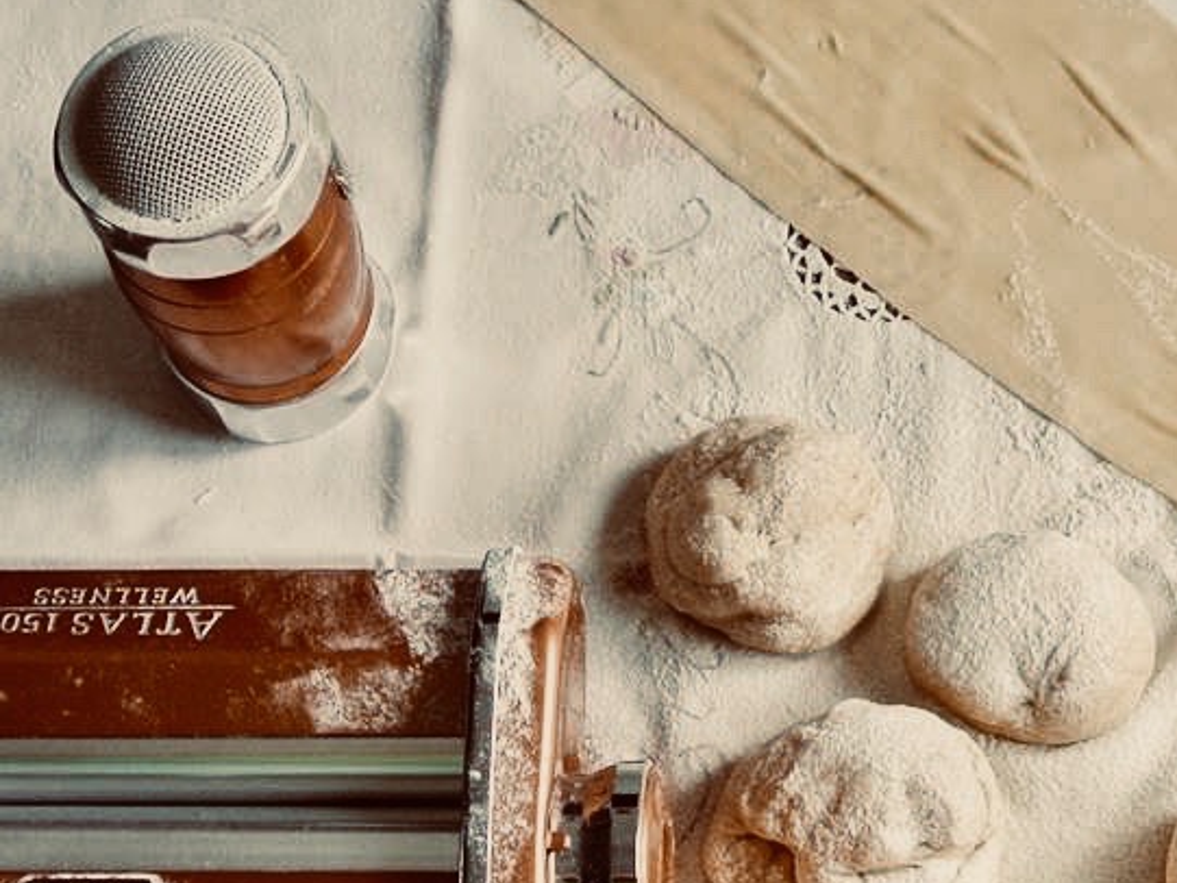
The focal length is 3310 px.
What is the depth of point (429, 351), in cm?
96.1
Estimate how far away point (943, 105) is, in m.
0.982
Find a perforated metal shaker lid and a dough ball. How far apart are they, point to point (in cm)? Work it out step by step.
Perforated metal shaker lid: pixel (192, 146), depth ≈ 81.4 cm
Dough ball: pixel (862, 827), depth ≈ 86.7 cm
Difference across the image ≈ 23.9 cm
Depth difference = 86.7 - 81.4 = 5.3 cm
Total distance = √(difference across the image² + depth difference²) = √(23.9² + 5.3²) = 24.5 cm
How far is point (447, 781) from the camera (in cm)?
78.0
